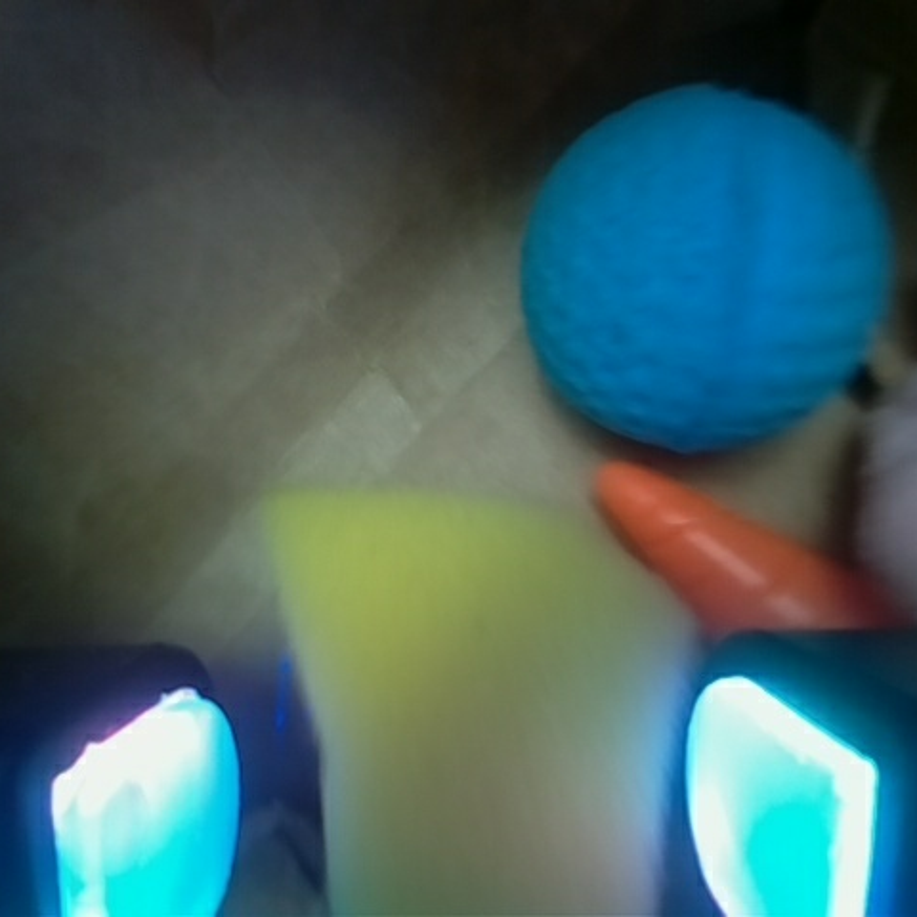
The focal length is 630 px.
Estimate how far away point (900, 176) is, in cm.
8.9
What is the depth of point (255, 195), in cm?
7.6
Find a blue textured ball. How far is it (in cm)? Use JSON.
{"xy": [707, 268], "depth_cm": 5.6}
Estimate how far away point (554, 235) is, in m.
0.07
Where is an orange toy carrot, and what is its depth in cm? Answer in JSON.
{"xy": [717, 554], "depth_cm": 7.3}
